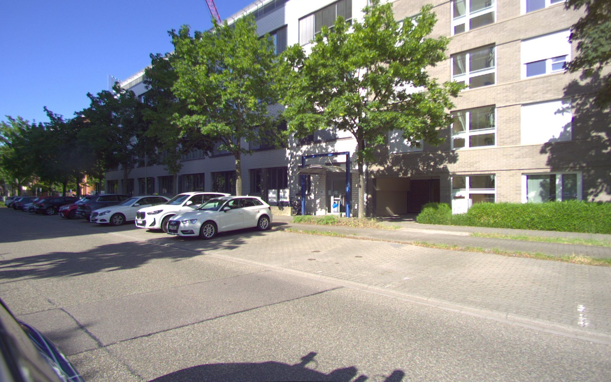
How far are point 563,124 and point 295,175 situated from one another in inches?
597

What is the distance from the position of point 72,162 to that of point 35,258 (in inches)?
1349

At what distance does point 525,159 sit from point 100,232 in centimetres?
1846

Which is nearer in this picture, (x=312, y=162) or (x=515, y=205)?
(x=515, y=205)

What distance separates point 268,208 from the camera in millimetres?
13220

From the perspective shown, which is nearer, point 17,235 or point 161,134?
point 17,235

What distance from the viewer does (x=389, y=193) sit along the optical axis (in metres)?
21.2

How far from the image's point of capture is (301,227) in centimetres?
1251

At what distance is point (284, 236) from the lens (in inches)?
431

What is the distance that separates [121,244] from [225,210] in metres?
3.39

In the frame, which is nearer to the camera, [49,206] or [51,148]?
[49,206]

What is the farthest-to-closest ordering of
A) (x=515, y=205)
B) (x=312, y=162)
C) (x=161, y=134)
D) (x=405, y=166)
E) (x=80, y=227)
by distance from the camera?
(x=312, y=162) → (x=161, y=134) → (x=405, y=166) → (x=80, y=227) → (x=515, y=205)

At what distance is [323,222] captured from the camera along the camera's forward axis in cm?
1386

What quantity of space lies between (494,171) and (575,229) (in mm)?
4749

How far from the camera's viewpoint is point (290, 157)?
23.5 meters

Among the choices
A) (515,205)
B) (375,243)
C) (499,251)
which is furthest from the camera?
(515,205)

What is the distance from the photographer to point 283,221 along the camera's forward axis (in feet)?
50.9

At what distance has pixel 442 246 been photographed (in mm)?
8693

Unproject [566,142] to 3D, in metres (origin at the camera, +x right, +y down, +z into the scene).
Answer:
(11.04, -1.92, 13.21)

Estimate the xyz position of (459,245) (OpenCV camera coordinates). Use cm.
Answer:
(423, 144, 848)

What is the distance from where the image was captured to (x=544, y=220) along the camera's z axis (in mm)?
11198

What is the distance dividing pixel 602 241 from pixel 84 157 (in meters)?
45.8

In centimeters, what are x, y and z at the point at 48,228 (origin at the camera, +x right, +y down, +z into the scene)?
(-1183, 175, 1490)
